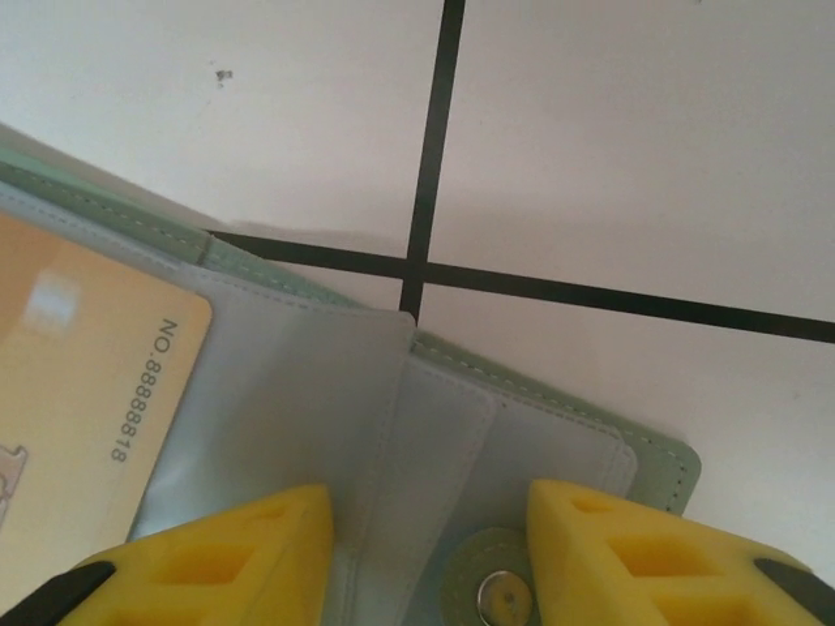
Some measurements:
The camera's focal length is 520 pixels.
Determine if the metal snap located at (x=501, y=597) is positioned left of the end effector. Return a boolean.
false
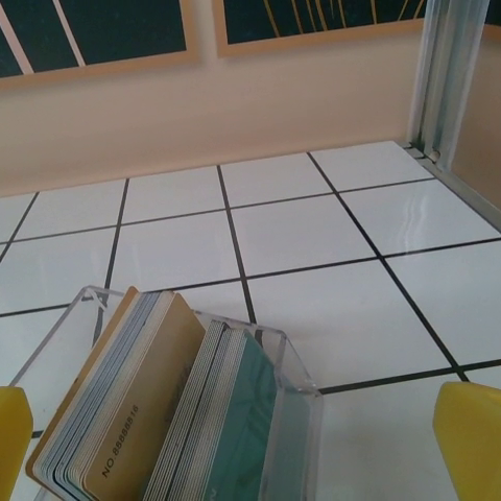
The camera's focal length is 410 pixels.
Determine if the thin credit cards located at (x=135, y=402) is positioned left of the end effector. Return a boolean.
true
